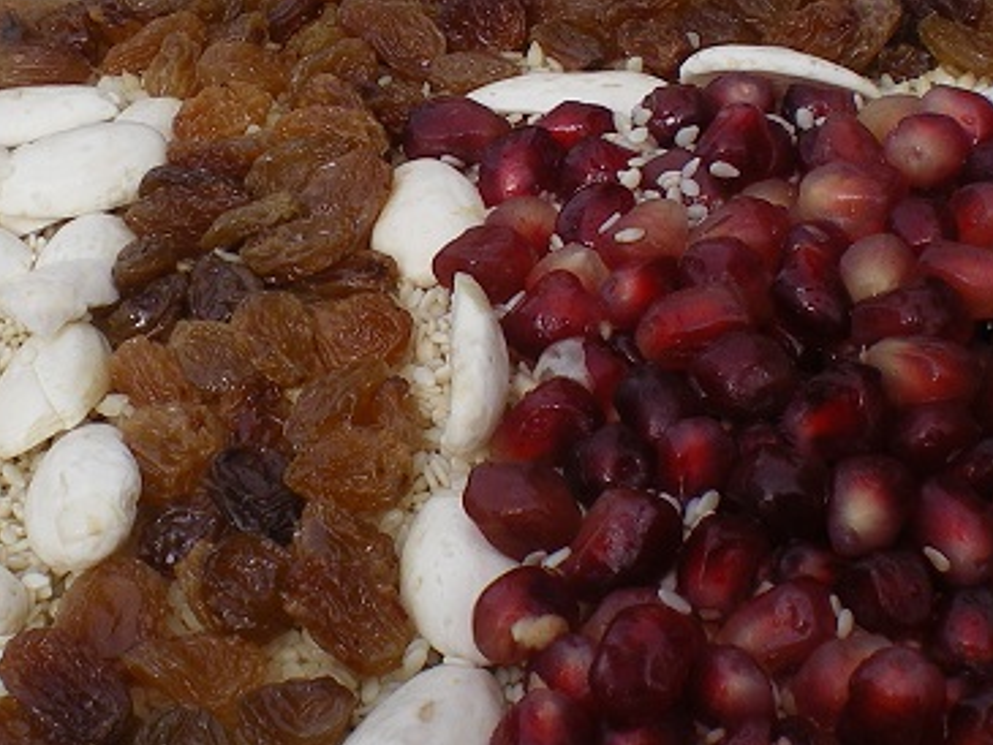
**Question:** Tell me the distance from the viewpoint to the brown raisin located at (349, 591). Report lengths in cm. Number only.
**Answer:** 20

**Question:** What's the distance to point (760, 96) from the camera position? Report lengths in cm. Number only.
**Answer:** 24

**Question:** What distance is there between point (341, 254) and the brown raisin located at (349, 591)? Report lengths in cm. Number only.
**Answer:** 4

**Question:** What's the distance to point (341, 286) from the camera position? Report lengths in cm. Number only.
**Answer:** 22

**Question:** Looking at this photo, what's the depth of point (14, 148)? Report lengths in cm. Number only.
**Answer:** 25

**Question:** How far away from the viewer does point (341, 254) sit? Report lengths in cm. Number only.
**Answer:** 23

